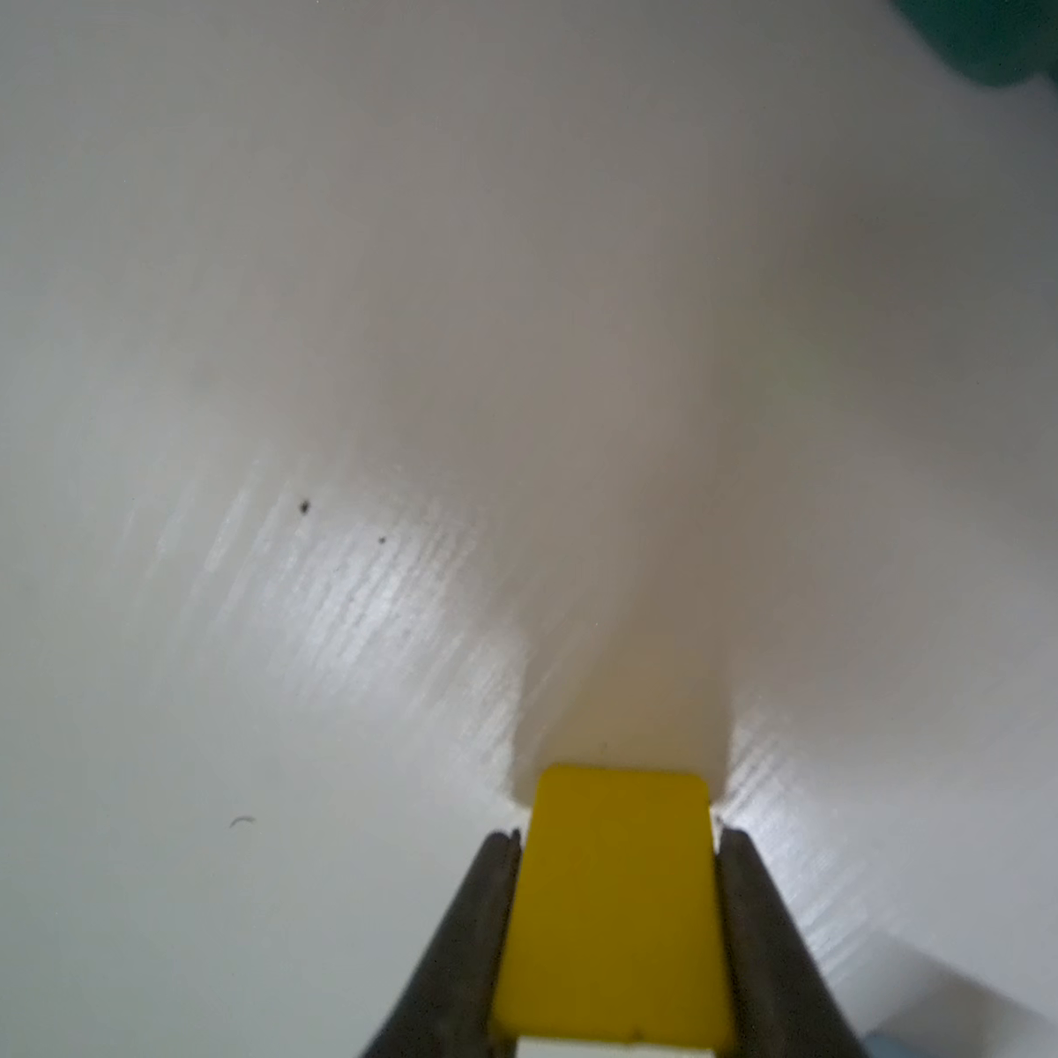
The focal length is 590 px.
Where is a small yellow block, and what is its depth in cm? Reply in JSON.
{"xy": [614, 972], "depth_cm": 7.1}
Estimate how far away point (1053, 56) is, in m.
0.061
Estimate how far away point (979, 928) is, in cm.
11.1
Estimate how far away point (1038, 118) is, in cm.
6.8
